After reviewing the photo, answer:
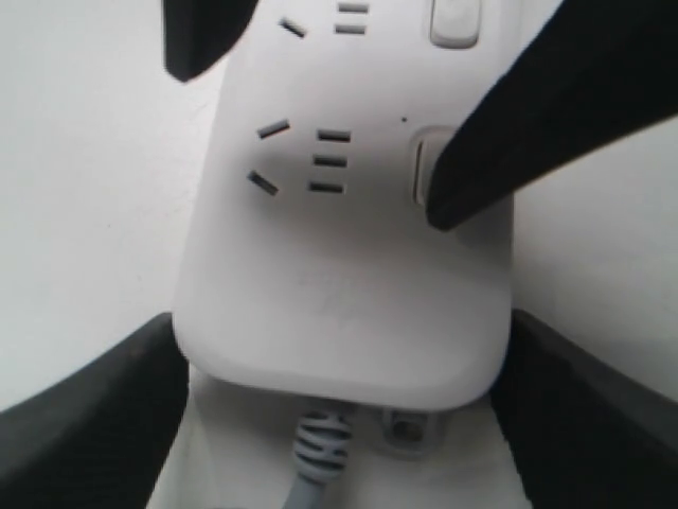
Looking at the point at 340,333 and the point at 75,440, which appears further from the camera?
the point at 340,333

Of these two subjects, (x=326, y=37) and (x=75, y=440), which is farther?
(x=326, y=37)

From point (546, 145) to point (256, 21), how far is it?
0.089 m

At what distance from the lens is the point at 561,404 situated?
0.254 ft

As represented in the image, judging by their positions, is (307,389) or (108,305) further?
(108,305)

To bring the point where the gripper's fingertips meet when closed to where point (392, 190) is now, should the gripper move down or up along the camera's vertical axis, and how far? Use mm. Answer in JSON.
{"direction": "up", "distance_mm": 41}

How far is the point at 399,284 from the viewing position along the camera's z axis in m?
0.104

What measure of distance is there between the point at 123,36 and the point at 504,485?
163mm

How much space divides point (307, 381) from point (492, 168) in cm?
5.2

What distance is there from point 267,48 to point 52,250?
8.1 centimetres

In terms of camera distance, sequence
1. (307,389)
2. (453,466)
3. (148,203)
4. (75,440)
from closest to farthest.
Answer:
(75,440)
(307,389)
(453,466)
(148,203)

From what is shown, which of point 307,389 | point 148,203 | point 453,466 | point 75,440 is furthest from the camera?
point 148,203

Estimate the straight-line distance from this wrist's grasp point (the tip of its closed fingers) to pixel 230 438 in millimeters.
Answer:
33

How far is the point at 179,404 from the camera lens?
8.9cm

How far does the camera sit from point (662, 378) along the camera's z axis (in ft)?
0.419

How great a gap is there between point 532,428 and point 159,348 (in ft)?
0.216

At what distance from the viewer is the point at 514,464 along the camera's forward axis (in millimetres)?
88

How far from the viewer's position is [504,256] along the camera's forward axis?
106mm

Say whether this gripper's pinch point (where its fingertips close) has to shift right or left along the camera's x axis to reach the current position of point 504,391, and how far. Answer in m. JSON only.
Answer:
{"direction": "right", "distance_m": 0.028}

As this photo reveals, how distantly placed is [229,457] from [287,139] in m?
0.077

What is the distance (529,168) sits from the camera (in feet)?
0.241

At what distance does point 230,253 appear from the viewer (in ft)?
0.354

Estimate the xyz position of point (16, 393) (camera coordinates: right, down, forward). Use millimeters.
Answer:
(-81, 41, 133)

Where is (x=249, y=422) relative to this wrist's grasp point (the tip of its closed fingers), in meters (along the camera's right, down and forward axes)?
(-0.023, 0.014, 0.007)

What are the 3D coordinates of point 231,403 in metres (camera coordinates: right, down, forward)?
(-0.026, 0.042, 0.129)

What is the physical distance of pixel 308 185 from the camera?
0.114 metres

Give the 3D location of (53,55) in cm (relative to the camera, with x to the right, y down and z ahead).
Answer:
(-9.0, -5.5, 16.7)
